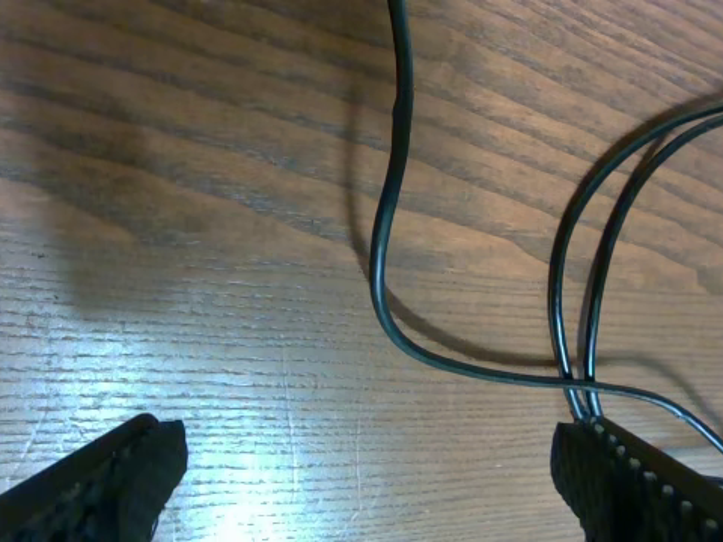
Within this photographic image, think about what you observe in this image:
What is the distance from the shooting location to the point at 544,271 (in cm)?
19.5

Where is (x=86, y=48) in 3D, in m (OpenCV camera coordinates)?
(-0.072, -0.058, 0.128)

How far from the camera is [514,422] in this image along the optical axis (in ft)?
0.677

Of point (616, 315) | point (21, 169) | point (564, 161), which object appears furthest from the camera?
point (616, 315)

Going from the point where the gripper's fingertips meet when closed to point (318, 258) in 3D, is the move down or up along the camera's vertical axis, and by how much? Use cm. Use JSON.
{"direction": "up", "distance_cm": 3.8}

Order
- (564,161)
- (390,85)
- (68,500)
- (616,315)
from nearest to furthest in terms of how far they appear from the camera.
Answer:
(68,500), (390,85), (564,161), (616,315)

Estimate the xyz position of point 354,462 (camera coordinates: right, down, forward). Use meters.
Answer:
(-0.002, 0.072, 0.183)

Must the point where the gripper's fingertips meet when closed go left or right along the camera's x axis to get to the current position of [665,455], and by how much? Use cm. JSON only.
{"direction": "right", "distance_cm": 4.6}

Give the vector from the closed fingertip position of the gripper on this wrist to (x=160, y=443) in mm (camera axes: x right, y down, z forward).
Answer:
(-40, -1, -1)

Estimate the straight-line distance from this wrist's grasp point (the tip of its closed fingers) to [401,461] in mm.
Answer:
104

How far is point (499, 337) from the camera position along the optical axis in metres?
0.194

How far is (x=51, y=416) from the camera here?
0.144 metres

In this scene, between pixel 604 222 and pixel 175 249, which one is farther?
pixel 604 222

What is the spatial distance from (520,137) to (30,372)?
175 mm

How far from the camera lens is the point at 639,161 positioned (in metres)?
0.201

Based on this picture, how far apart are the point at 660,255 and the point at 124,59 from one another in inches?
8.71

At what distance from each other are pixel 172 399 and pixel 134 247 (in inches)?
1.94

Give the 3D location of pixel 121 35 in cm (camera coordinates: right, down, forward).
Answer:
(-6.4, -6.2, 13.0)

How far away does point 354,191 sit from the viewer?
6.34 inches

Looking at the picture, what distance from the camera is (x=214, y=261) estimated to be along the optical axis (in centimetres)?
15.0

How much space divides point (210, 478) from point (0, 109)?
4.89 inches

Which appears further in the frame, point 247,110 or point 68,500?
point 247,110

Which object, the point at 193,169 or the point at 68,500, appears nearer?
the point at 68,500

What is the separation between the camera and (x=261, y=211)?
15.2cm

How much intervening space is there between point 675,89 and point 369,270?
153 mm

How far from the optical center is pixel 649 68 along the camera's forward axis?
0.632ft

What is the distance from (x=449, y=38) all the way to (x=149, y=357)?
0.140 meters
